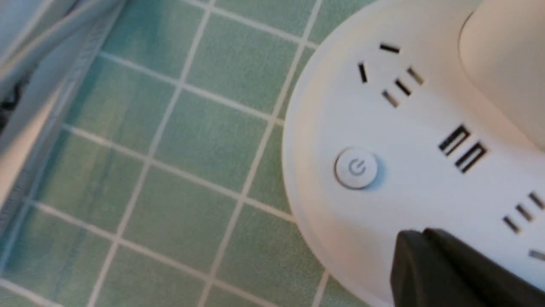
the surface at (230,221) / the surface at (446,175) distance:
3.7 inches
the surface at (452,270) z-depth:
3.6 inches
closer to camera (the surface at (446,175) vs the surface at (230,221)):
the surface at (446,175)
